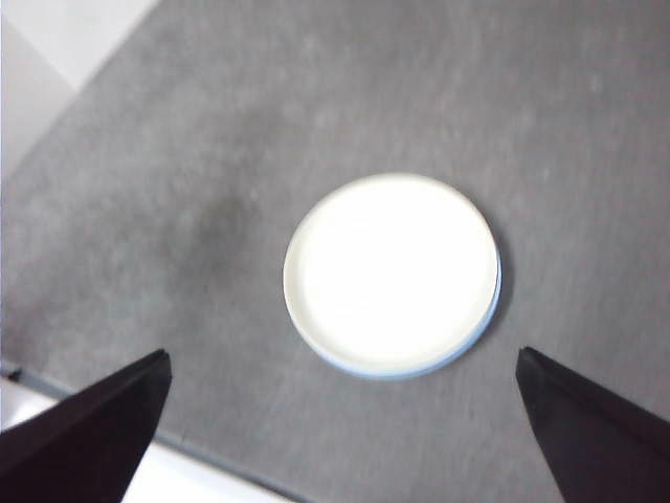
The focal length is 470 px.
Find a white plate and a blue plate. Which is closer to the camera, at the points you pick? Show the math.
White plate: at (389, 272), depth ~ 47.4 cm
Blue plate: at (482, 325), depth ~ 40.4 cm
Comparison: 40.4 < 47.4
Closer: blue plate
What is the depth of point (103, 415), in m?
0.094
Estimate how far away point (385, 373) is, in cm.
40.5
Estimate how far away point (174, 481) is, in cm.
43.3
